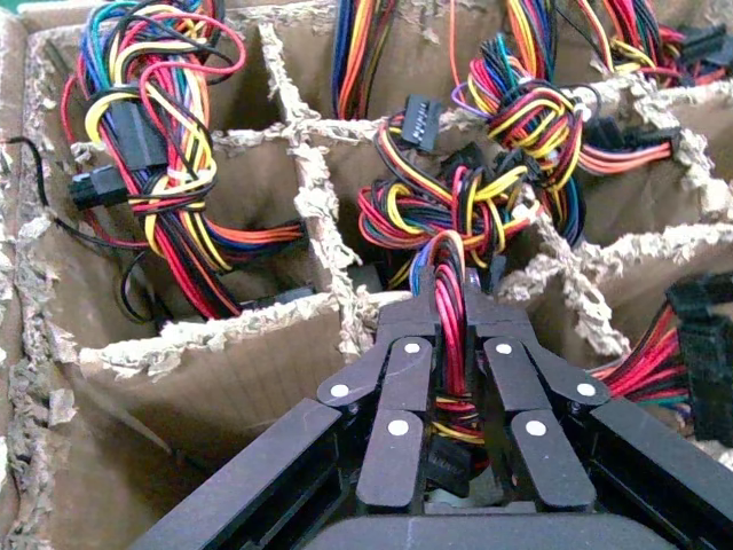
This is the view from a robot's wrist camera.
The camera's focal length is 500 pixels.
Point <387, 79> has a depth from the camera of 0.281 m.
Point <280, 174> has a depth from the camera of 0.230 m.
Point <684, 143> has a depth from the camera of 0.220 m.
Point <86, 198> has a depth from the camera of 0.196 m.
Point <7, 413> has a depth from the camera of 0.146 m.
